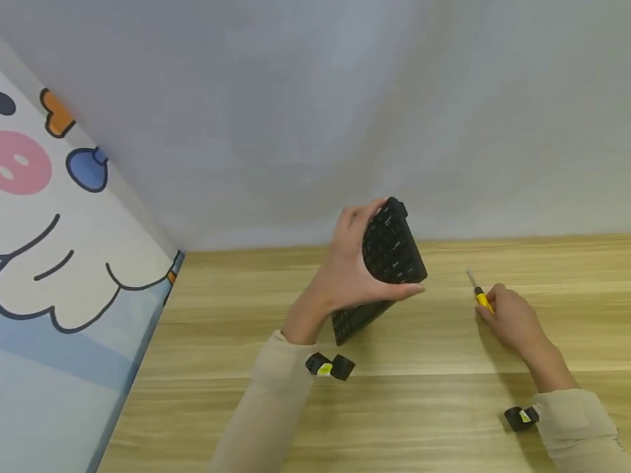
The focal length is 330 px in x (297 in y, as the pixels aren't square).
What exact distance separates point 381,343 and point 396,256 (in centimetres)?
31.2

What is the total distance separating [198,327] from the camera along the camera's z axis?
2.175 ft

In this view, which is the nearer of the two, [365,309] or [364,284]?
[364,284]

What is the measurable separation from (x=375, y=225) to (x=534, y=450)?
16.18 inches

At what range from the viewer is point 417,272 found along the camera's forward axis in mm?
341

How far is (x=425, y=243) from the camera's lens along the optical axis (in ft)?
2.15

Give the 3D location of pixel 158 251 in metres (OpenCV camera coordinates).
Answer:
(-0.311, 0.032, 0.717)

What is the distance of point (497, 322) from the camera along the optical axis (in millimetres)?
490

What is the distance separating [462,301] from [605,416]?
0.29 meters

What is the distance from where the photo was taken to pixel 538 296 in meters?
0.55

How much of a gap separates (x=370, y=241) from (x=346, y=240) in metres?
0.06

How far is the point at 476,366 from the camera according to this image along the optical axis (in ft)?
1.84

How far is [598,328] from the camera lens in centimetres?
49.6

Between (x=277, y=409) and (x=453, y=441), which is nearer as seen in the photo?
(x=277, y=409)

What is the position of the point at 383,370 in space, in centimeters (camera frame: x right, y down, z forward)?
(12.0, 26.2, 57.7)

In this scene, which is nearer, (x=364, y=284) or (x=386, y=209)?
(x=364, y=284)

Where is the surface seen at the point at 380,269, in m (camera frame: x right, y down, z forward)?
(0.081, 0.045, 0.410)

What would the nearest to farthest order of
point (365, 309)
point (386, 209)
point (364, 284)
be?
point (364, 284)
point (386, 209)
point (365, 309)

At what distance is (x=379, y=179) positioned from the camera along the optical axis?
583 millimetres

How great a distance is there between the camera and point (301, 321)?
0.39 m

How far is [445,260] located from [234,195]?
0.43m

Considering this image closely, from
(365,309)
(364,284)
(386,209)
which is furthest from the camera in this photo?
(365,309)

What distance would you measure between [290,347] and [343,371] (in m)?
0.08
